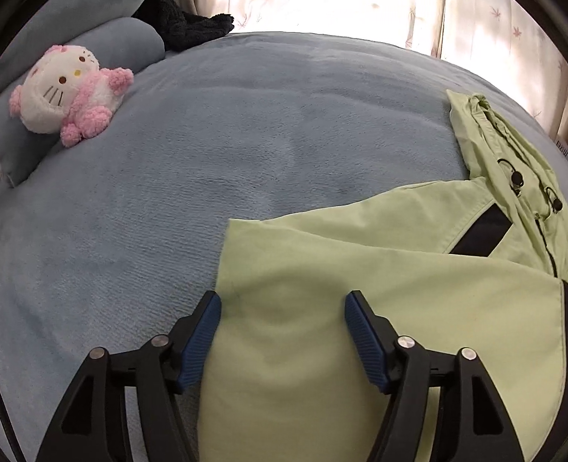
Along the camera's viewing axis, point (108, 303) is 10.1 cm out.
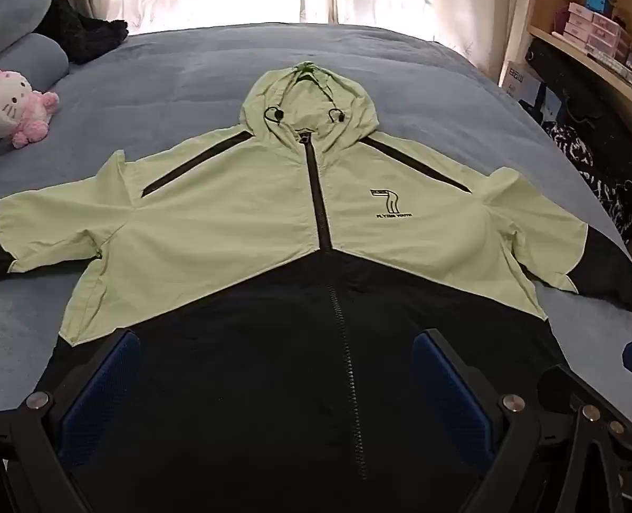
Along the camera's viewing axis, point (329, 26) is 95.4 cm out.
